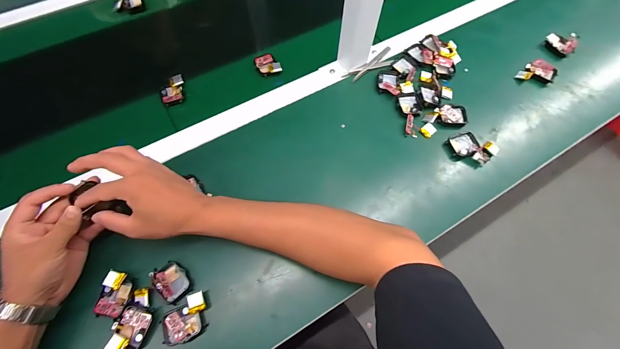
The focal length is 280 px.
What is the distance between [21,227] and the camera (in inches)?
11.77

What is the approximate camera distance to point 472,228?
1.050m

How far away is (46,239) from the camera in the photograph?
0.306 meters

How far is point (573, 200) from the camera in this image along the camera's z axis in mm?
1128

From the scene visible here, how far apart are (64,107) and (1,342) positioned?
0.929 meters

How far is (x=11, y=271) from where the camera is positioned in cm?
28.6

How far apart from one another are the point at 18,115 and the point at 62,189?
0.871 meters

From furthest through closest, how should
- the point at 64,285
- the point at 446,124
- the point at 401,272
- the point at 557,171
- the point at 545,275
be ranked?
the point at 557,171 > the point at 545,275 > the point at 446,124 > the point at 64,285 > the point at 401,272

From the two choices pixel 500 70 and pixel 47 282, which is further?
pixel 500 70

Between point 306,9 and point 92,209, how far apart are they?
772 mm

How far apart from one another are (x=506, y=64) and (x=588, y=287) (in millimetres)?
996

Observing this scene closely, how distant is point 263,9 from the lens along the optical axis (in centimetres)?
78.7

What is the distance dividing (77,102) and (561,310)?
1807mm

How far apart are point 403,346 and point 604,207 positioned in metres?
1.414

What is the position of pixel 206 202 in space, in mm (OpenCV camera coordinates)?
(-121, 32, 327)

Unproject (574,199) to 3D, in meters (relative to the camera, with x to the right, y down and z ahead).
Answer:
(1.066, 0.102, 1.130)

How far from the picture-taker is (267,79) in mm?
494

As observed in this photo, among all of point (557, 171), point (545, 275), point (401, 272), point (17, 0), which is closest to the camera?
point (401, 272)

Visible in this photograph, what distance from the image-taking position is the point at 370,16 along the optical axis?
409 mm

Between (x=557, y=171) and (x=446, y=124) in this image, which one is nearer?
(x=446, y=124)

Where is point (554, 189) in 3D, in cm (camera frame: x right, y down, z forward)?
(100.7, 6.0, 115.6)

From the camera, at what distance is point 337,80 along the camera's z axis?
1.627 feet

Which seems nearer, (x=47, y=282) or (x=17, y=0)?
(x=47, y=282)
